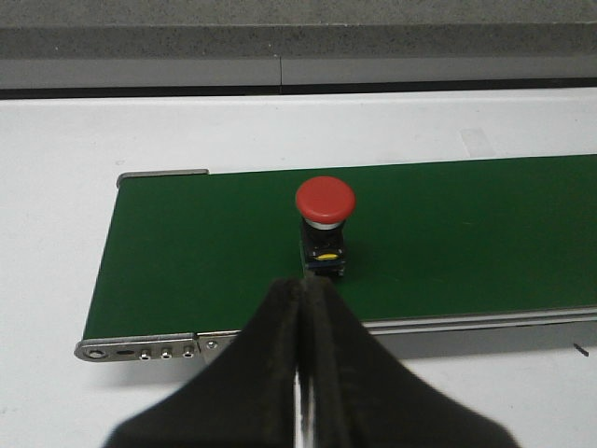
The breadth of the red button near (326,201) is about 3.7 cm.
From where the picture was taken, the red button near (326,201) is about 28.1 cm away.
